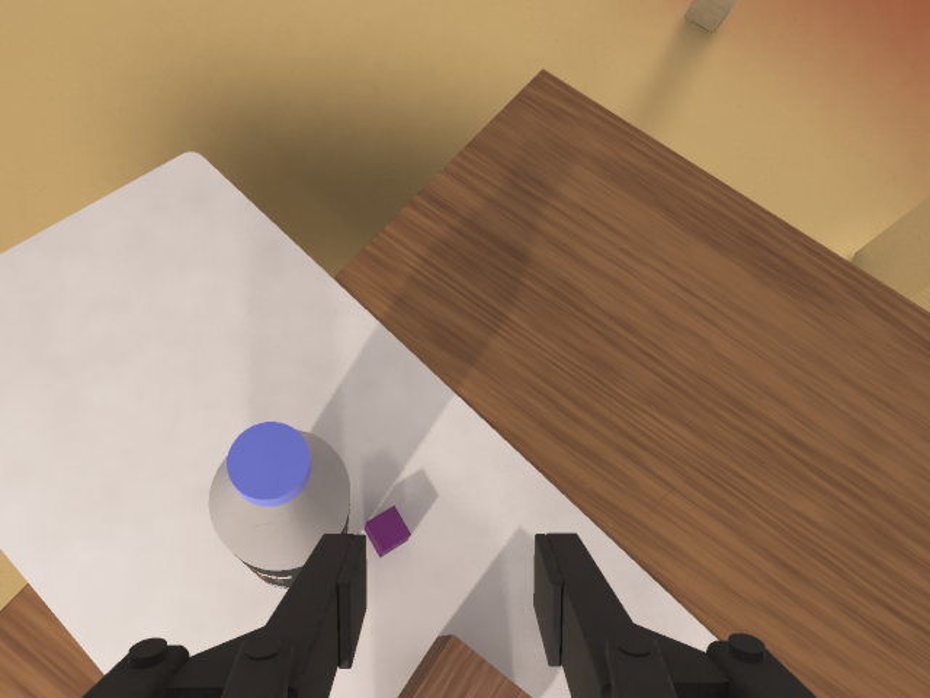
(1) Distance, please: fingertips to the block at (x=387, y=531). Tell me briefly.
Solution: Something like 10.8 inches.
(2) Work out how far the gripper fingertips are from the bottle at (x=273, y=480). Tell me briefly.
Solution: That's about 4.9 inches.
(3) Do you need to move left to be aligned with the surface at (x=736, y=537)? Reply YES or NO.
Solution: NO
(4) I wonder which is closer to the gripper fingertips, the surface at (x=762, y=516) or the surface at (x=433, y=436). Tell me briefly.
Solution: Go with the surface at (x=433, y=436).
